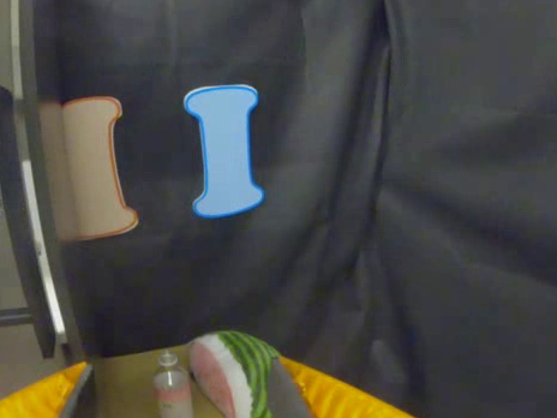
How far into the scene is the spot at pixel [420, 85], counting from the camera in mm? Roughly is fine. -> roughly 717 mm
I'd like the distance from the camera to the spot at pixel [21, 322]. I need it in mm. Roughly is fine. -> roughly 134 mm
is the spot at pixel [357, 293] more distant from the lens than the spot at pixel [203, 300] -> yep
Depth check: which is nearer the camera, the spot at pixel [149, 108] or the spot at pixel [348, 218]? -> the spot at pixel [149, 108]
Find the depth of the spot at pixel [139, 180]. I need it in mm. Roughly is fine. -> roughly 666 mm
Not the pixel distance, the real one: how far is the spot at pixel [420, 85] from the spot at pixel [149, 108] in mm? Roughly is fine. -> roughly 535 mm
